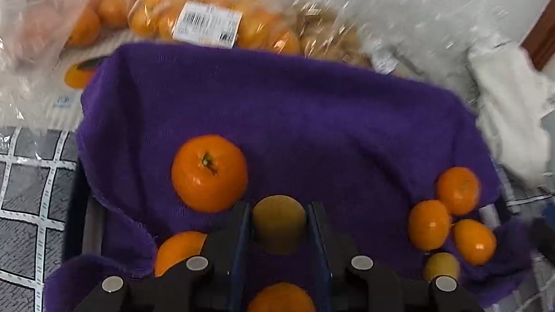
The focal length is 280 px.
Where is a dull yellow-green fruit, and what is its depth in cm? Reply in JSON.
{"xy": [278, 216], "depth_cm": 10.9}
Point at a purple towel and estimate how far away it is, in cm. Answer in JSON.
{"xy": [359, 142], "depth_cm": 21.9}
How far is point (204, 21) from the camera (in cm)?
22.7
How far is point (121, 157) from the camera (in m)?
0.146
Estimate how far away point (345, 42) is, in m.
0.254
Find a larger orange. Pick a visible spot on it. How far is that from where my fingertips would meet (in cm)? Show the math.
Where the fingertips would meet: pixel (276, 211), depth: about 13.1 cm
Larger orange: pixel (210, 167), depth: about 13.5 cm
Ahead = object depth - fingertip depth = 13.5 - 13.1 = 0.4 cm
Right of the fingertips: about -3.3 cm
Down from the fingertips: about -2.1 cm
Straight-line distance = sqrt(ahead^2 + right^2 + down^2) = sqrt(0.4^2 + (-3.3)^2 + (-2.1)^2) = 3.9 cm
